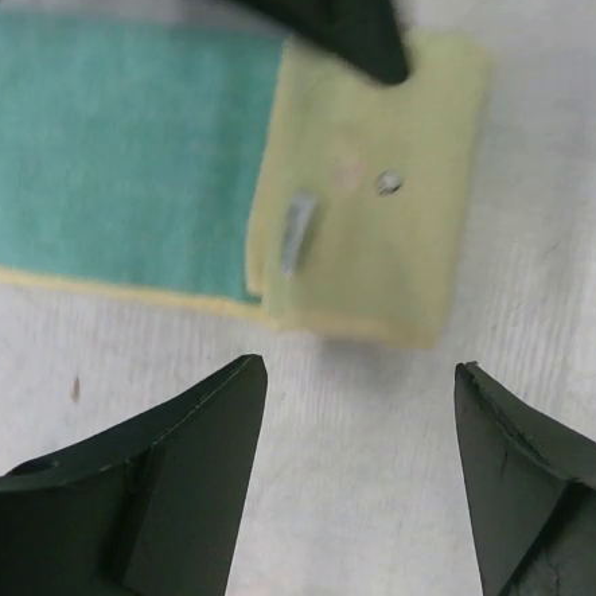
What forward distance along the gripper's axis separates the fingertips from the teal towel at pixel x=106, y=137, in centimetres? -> approximately 13.0 cm
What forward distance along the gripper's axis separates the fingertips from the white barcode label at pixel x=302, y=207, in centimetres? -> approximately 9.2 cm
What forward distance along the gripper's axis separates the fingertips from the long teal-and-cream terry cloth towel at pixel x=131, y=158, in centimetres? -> approximately 12.3 cm
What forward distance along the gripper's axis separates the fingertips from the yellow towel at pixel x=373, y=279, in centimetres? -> approximately 6.9 cm
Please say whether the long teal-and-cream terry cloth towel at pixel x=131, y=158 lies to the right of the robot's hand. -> no
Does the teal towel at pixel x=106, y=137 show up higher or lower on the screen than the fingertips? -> higher
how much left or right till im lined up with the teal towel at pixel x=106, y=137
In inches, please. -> left 4.7 in
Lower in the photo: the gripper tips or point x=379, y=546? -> point x=379, y=546
